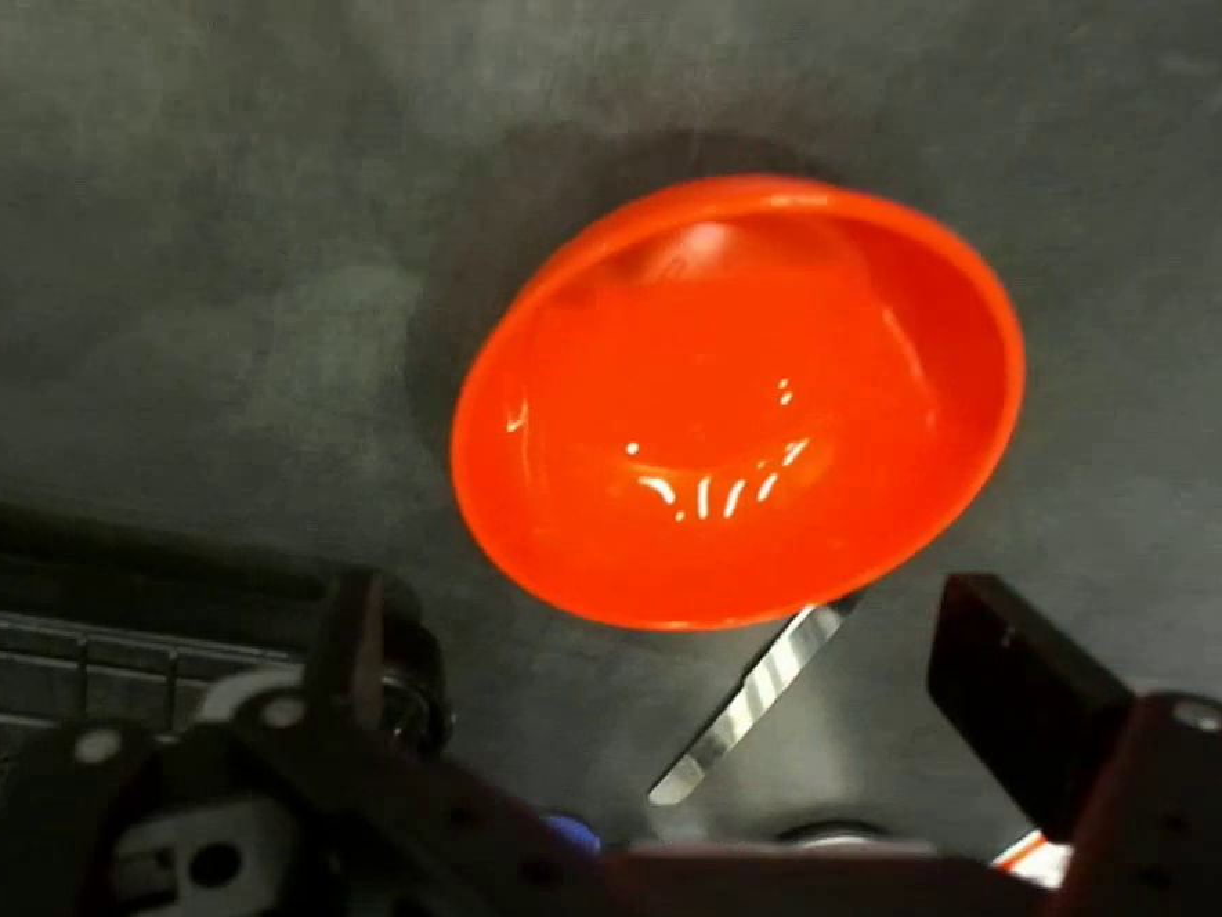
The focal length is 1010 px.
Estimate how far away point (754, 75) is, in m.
0.24
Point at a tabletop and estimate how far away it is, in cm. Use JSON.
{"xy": [143, 292], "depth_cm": 27.1}
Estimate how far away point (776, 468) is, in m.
0.30
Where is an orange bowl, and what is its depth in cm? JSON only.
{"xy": [737, 408], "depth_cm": 29.1}
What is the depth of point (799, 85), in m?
0.24
